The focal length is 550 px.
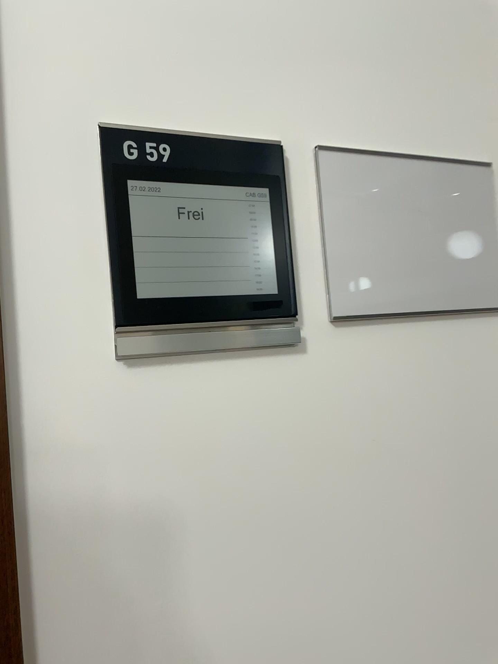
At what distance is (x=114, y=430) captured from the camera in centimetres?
55

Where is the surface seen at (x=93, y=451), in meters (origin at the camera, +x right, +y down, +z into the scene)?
(-0.15, 0.12, 0.54)

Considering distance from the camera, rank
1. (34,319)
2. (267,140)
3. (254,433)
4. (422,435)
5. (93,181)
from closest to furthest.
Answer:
(34,319), (93,181), (254,433), (267,140), (422,435)

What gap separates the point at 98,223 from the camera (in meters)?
0.55

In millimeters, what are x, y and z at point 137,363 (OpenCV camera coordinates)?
(-111, 39, 558)

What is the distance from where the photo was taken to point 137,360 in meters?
0.56

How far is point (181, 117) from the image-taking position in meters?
0.61

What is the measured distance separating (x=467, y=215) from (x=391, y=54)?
0.24 metres

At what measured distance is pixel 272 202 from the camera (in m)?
0.63

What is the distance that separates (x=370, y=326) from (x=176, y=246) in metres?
0.27

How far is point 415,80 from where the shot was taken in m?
0.77

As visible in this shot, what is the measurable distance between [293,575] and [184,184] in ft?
1.47

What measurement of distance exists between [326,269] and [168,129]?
245 millimetres

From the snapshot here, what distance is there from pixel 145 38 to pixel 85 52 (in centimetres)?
7

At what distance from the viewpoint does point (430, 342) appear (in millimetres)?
735

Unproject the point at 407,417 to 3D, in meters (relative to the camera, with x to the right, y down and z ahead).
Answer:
(0.20, 0.12, 0.71)

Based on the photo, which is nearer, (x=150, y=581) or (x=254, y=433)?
(x=150, y=581)

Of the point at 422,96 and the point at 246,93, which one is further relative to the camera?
the point at 422,96

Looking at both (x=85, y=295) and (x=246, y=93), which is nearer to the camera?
(x=85, y=295)

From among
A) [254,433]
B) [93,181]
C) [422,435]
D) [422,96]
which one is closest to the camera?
[93,181]

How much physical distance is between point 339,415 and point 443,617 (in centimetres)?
30

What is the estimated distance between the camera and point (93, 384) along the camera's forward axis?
54 centimetres

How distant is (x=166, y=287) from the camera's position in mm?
576
